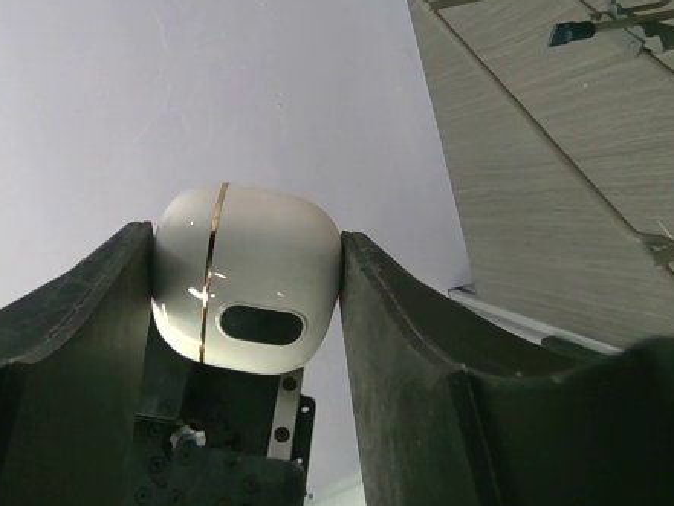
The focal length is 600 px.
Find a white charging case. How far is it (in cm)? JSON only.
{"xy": [246, 259], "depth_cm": 13.2}
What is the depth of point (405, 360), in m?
0.078
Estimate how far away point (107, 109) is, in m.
0.740
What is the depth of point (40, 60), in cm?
73.0
